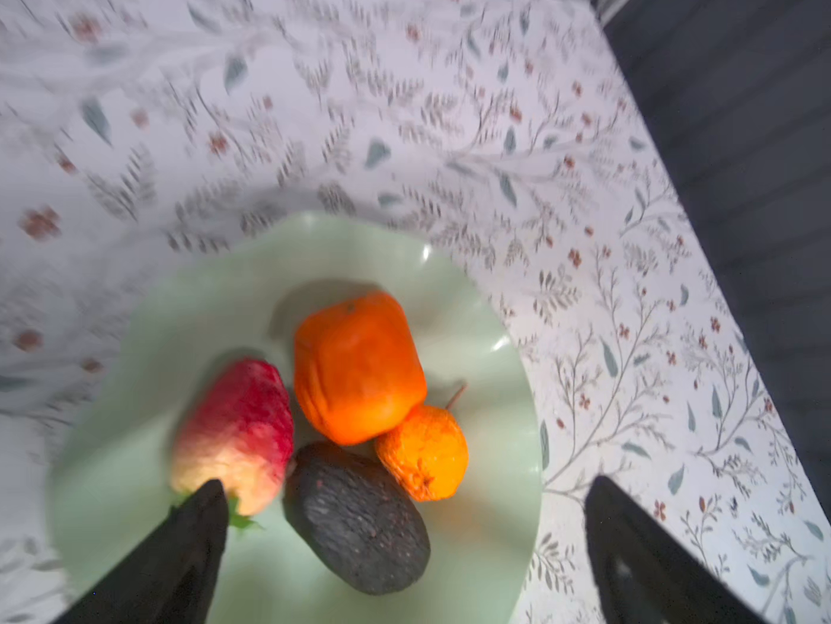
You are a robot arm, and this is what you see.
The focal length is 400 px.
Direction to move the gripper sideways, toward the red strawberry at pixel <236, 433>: left.
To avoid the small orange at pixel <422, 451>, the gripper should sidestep left.
